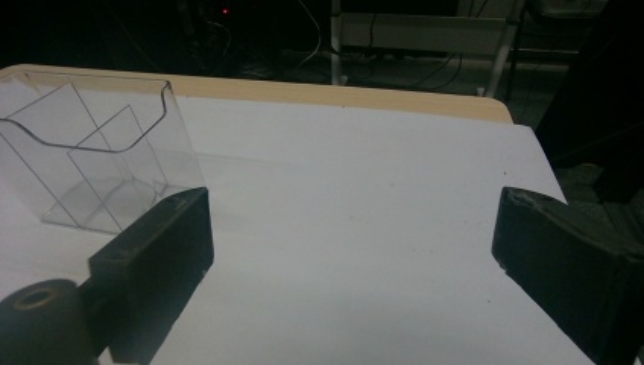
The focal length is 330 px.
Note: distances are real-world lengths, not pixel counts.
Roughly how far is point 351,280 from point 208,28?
1.94 meters

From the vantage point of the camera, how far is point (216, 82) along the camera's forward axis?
1.595ft

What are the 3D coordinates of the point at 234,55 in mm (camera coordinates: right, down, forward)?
(-499, -728, 1900)

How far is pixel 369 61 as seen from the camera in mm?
1998

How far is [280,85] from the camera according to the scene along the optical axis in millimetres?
471

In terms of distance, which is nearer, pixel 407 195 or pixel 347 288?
pixel 347 288

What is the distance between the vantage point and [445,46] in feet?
4.80

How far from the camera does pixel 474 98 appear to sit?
1.410 ft

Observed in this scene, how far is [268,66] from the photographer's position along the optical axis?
1895 mm

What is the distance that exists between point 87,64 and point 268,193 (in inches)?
59.12

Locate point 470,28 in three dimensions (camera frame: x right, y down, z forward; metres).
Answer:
(0.631, -0.651, 1.391)

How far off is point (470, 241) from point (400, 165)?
9.5 centimetres

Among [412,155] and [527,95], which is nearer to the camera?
[412,155]

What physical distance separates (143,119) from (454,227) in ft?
0.84

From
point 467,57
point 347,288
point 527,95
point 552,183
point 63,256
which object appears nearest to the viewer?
point 347,288

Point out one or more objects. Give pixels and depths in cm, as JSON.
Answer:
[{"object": "holder", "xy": [97, 155], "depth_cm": 19.9}]

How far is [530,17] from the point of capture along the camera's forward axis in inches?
63.68

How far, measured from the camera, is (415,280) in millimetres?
220
